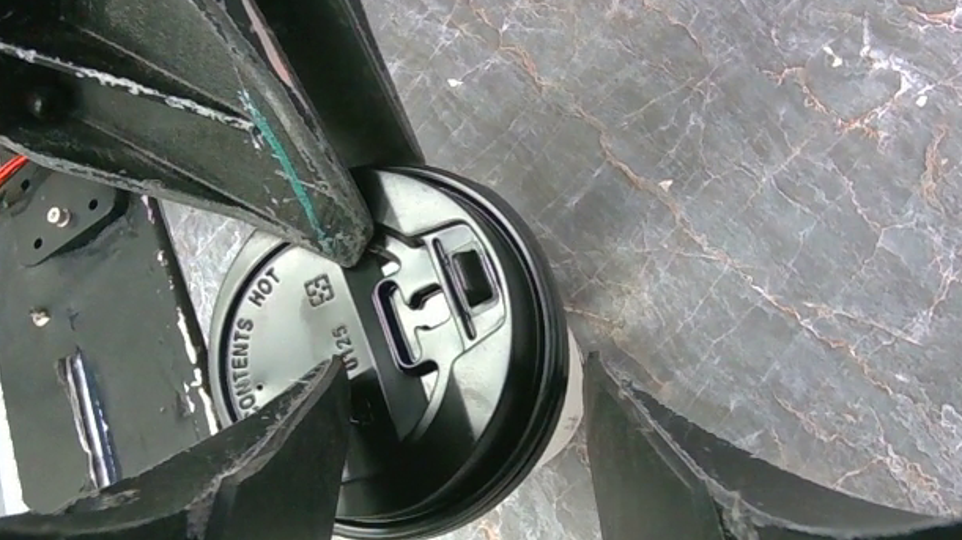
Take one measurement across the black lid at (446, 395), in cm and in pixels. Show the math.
Actual span ≈ 7.0 cm
Edges: (312, 253), (523, 476)
Apparent span = √((523 - 312)² + (476 - 253)²) = 307 px
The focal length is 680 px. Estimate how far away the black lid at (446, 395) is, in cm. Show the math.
Depth = focal length · actual span / apparent span = 680 · 7.0 / 307 = 15.5 cm
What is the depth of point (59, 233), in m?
0.356
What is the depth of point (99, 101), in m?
0.147
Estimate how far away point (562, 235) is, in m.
0.269
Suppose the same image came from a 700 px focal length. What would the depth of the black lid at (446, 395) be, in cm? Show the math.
Depth = focal length · actual span / apparent span = 700 · 7.0 / 307 = 16.0 cm
